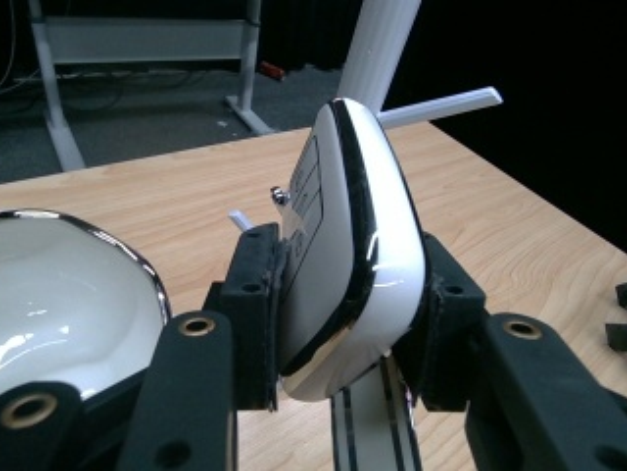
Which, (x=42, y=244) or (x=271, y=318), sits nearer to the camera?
(x=271, y=318)

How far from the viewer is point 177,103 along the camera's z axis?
1.797m

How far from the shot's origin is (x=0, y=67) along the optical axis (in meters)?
1.553

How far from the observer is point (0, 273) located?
217 mm

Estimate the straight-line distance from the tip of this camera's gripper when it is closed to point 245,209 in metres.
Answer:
0.314

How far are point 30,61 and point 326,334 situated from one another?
200.3cm

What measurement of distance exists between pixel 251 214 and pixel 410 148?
0.891 ft

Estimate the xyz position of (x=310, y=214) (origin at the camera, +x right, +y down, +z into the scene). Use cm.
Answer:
(-0.1, -0.4, 9.0)

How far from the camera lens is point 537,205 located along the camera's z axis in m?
0.539

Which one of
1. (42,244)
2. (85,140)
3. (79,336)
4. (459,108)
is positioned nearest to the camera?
(459,108)

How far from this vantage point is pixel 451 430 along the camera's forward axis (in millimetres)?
294

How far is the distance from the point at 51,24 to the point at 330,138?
5.076 ft

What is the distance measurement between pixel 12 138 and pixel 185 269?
147.4 cm

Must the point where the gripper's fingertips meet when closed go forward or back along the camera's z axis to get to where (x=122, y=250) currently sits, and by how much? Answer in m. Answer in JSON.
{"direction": "forward", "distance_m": 0.116}

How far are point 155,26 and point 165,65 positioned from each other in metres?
0.545

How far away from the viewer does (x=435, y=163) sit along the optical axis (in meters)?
0.564

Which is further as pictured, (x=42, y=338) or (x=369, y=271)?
(x=42, y=338)

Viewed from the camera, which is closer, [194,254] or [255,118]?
[194,254]

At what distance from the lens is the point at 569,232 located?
509mm

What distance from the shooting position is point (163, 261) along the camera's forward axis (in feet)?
1.135

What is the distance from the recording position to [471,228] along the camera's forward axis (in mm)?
473

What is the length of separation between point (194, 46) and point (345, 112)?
165.6 cm

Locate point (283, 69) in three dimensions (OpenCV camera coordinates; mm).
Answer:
(-164, -881, 2257)

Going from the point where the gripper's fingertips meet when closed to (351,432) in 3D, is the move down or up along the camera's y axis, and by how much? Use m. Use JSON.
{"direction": "down", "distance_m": 0.026}

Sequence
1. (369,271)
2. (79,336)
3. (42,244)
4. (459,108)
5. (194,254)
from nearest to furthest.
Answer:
(369,271) → (459,108) → (42,244) → (79,336) → (194,254)

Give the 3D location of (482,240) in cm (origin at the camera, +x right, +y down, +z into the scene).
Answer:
(18.0, 0.5, 46.3)

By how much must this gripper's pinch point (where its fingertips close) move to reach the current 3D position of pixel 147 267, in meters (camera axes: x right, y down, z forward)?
(-0.094, 0.010, 0.114)
